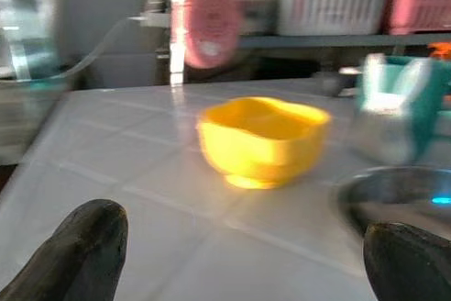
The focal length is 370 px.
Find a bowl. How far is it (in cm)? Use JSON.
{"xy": [262, 141], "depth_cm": 26.2}
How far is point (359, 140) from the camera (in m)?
0.376
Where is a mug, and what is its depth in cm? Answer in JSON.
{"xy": [427, 107], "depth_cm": 33.0}
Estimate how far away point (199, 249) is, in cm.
24.7
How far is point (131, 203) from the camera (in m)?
0.304
